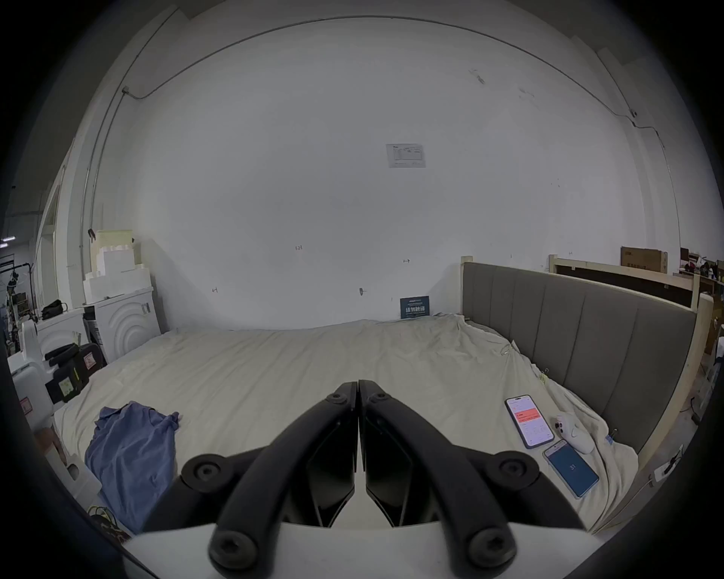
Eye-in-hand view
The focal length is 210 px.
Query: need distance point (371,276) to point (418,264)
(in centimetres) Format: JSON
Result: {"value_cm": 27.9}
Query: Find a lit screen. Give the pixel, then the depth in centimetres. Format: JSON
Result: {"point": [528, 425], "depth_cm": 32.2}
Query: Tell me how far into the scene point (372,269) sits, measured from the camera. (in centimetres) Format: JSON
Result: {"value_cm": 120.2}
